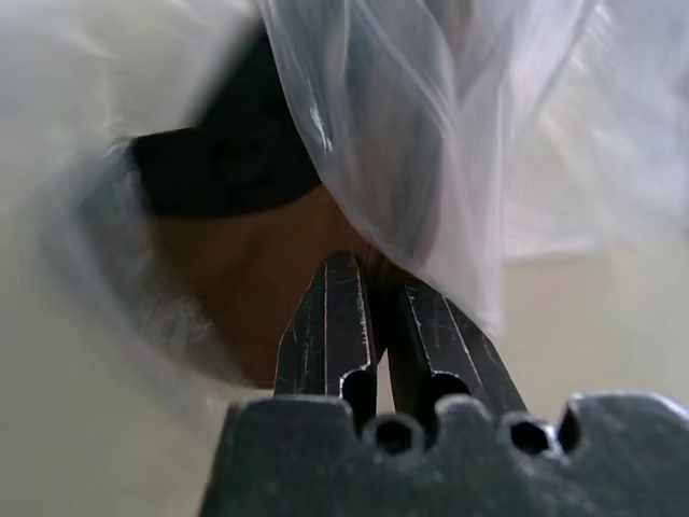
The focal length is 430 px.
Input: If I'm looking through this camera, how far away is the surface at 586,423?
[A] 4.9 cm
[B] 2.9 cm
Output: [A]
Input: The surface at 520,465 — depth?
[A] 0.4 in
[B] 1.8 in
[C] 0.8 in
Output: [B]
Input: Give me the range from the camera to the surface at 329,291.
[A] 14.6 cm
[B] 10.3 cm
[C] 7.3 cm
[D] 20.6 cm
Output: [C]
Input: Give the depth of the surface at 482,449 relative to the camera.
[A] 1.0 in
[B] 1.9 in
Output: [B]
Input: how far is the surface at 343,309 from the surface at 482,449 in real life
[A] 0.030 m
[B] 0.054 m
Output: [A]
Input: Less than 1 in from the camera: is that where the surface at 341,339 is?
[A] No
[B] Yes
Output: [A]
